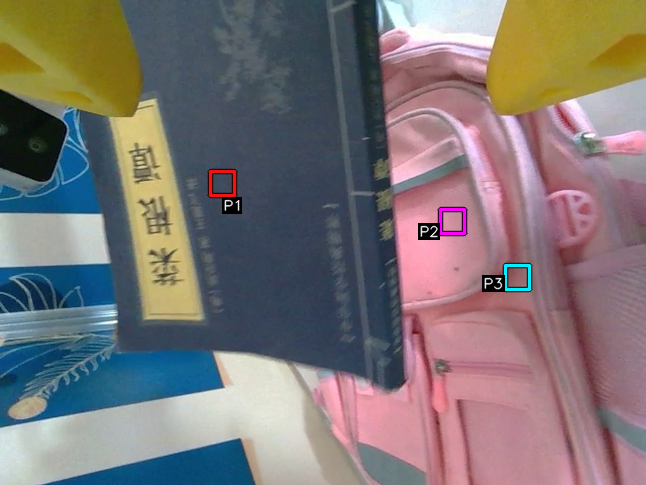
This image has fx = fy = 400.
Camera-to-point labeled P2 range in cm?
The depth is 28.1 cm.

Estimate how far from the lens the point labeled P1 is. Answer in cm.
The depth is 15.1 cm.

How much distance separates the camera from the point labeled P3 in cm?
24.6 cm or so.

